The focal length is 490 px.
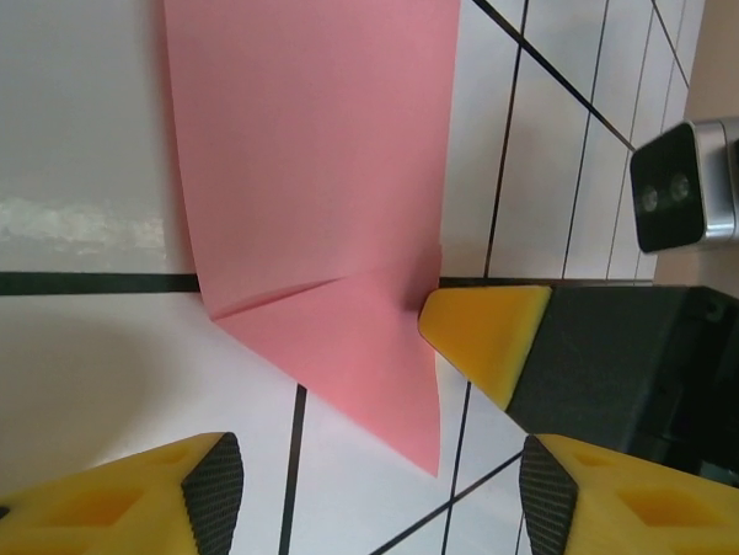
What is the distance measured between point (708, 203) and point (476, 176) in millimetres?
77

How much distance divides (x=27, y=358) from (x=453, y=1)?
0.502ft

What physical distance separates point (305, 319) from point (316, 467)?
0.047 m

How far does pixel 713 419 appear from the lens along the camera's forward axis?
0.406ft

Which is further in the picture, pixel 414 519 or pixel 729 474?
pixel 414 519

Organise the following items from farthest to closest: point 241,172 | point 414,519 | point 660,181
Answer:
point 414,519
point 660,181
point 241,172

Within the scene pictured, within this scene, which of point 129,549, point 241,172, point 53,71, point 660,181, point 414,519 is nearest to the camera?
point 129,549

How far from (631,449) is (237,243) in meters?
0.107

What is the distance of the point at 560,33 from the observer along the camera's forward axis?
0.744 feet

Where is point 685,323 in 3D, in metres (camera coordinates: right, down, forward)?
(0.081, 0.012, 0.123)

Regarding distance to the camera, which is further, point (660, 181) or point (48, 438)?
point (660, 181)

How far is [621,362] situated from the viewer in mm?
121

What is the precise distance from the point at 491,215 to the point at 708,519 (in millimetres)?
151

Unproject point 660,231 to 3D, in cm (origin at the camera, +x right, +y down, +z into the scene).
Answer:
(10.6, -1.7, 17.5)

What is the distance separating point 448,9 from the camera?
6.12 inches

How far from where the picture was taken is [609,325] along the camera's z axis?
0.124m

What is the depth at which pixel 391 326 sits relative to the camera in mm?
159

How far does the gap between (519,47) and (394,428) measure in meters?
0.159

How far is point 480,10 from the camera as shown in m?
0.171

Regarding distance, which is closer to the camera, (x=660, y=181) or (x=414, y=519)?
(x=660, y=181)

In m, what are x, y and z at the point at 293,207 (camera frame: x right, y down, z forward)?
(-0.019, -0.017, 0.120)

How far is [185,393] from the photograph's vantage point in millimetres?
106

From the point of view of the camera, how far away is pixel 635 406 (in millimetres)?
118
